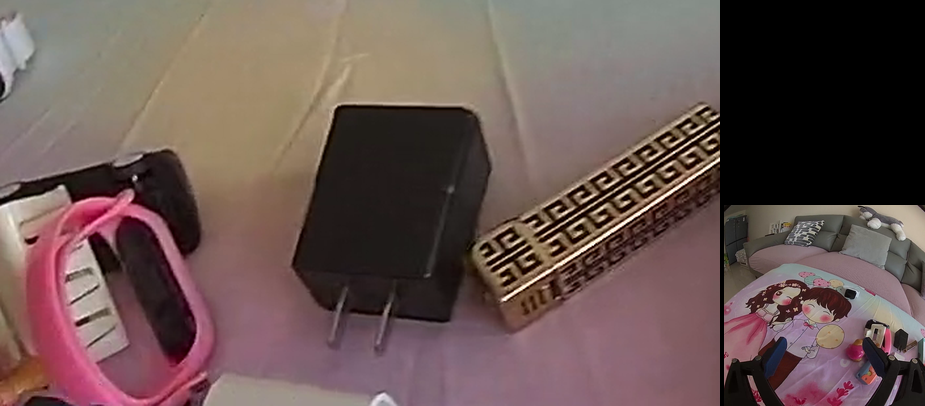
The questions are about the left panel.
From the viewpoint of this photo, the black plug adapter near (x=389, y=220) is 200 millimetres away.
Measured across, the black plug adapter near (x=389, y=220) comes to 43 millimetres.
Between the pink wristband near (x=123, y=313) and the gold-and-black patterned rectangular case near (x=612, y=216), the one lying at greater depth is the pink wristband.
